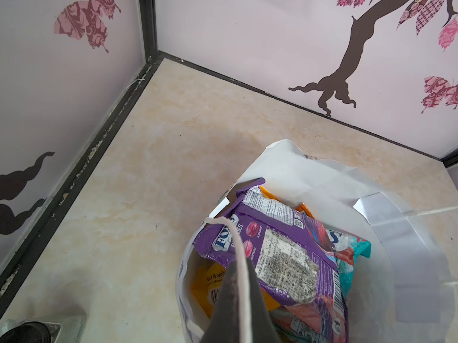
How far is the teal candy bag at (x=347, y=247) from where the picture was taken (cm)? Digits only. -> 23.8
